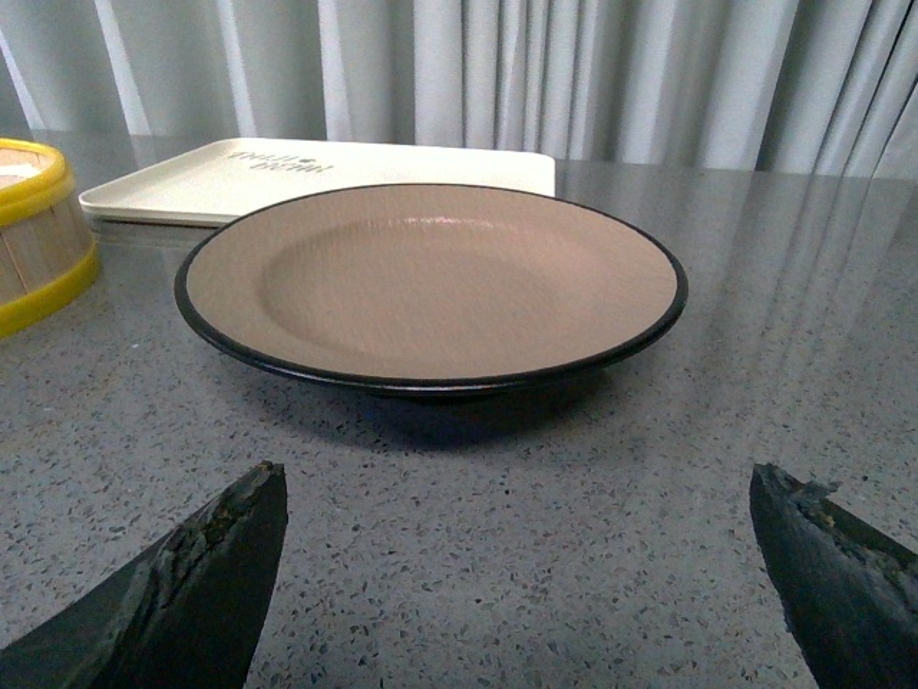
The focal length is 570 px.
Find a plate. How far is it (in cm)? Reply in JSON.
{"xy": [438, 290], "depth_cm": 29.8}
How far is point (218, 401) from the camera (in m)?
0.244
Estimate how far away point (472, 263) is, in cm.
32.1
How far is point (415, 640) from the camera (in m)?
0.153
